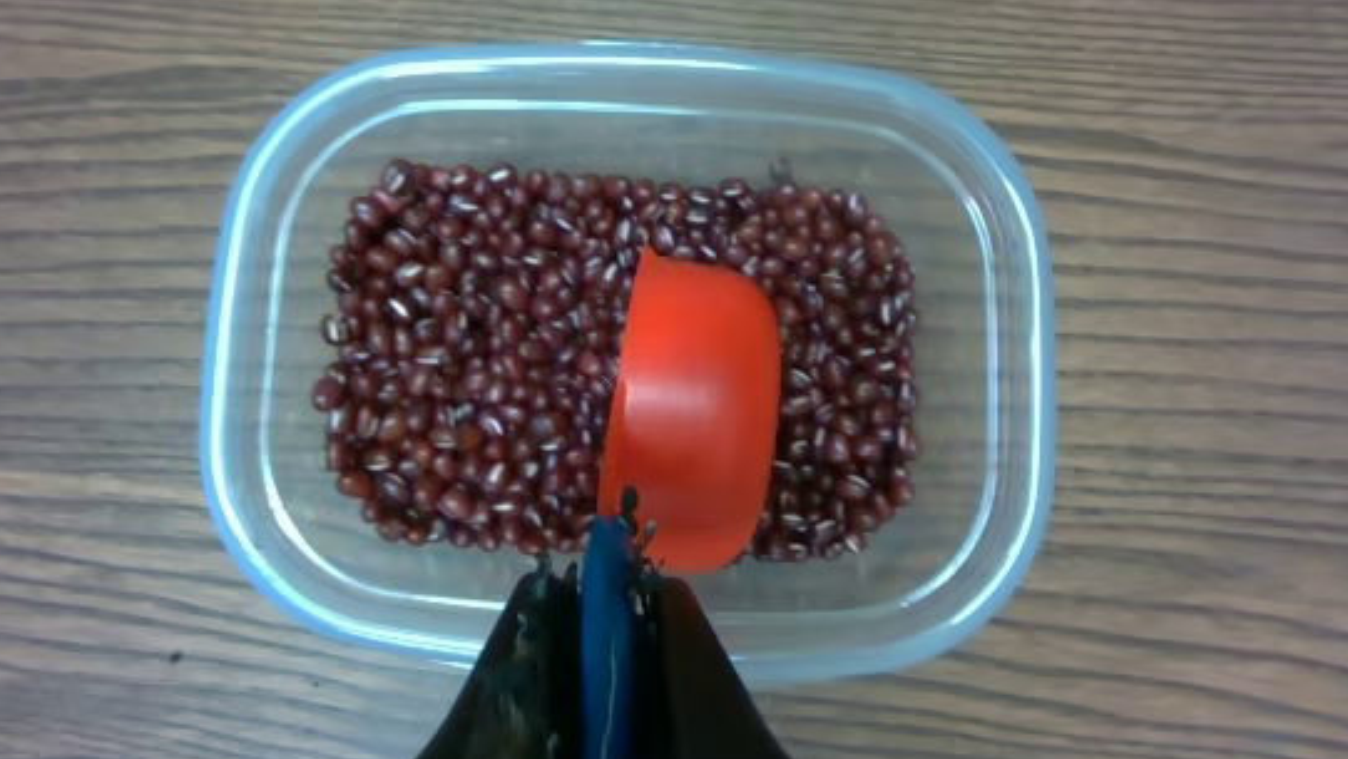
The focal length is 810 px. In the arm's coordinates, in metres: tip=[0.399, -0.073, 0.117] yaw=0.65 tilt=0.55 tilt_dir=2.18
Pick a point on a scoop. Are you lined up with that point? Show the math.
Scoop: pixel (690, 446)
Going straight down, the gripper lands at: (628, 619)
Error right in the picture ≈ 0.012 m
Error up in the picture ≈ 0.019 m
Picture right, in the arm's axes = (cos(yaw), sin(yaw)) = (cos(0.65), sin(0.65)) = (0.796, 0.605)
Picture up, in the arm's axes = (-sin(yaw), cos(yaw)) = (-0.605, 0.796)
Move = error right × picture right + error up × picture up = 0.012 × (0.796, 0.605) + 0.019 × (-0.605, 0.796) = (-0.002, 0.022) m
Target = tip + move = (0.399, -0.073) + (-0.002, 0.022) = (0.397, -0.051) m
Distance to move = √((-0.002)² + 0.022²) = 0.022 m
Lined up (within 0.02 m)? 0.022 ≥ 0.02, so no
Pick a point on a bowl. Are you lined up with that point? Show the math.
Bowl: pixel (667, 113)
Going straight down, the gripper lands at: (628, 619)
Error right in the picture ≈ 0.008 m
Error up in the picture ≈ 0.085 m
Picture right, in the arm's axes = (cos(yaw), sin(yaw)) = (cos(0.65), sin(0.65)) = (0.796, 0.605)
Picture up, in the arm's axes = (-sin(yaw), cos(yaw)) = (-0.605, 0.796)
Move = error right × picture right + error up × picture up = 0.008 × (0.796, 0.605) + 0.085 × (-0.605, 0.796) = (-0.045, 0.073) m
Target = tip + move = (0.399, -0.073) + (-0.045, 0.073) = (0.354, 0.000) m
Distance to move = √((-0.045)² + 0.073²) = 0.086 m
Lined up (within 0.02 m)? 0.086 ≥ 0.02, so no
